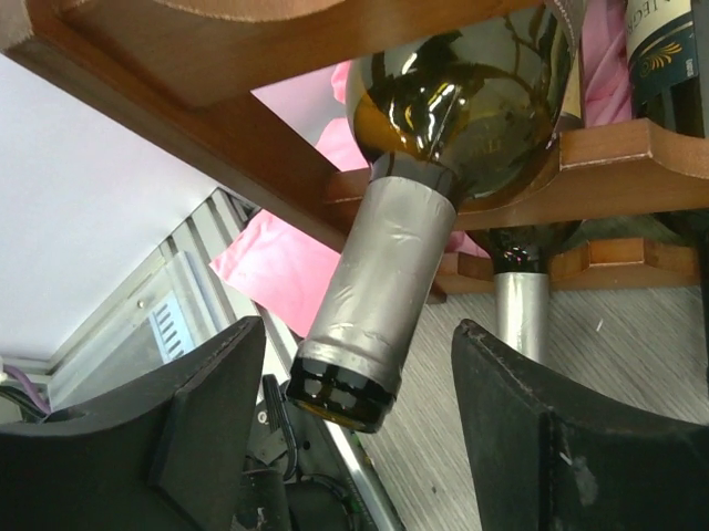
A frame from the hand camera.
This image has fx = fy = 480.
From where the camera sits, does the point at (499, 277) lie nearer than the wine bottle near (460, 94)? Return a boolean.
false
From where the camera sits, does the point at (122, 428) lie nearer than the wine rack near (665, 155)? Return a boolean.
true
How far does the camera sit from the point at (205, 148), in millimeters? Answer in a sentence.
The depth of the point at (205, 148) is 145 mm.
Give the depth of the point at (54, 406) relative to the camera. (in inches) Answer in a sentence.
The camera is separated from the point at (54, 406) by 19.8 in.
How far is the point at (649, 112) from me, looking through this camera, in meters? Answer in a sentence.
The depth of the point at (649, 112) is 0.230 m.
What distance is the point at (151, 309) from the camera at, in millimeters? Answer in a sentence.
Relative to the camera, the point at (151, 309) sits at a depth of 470 mm.
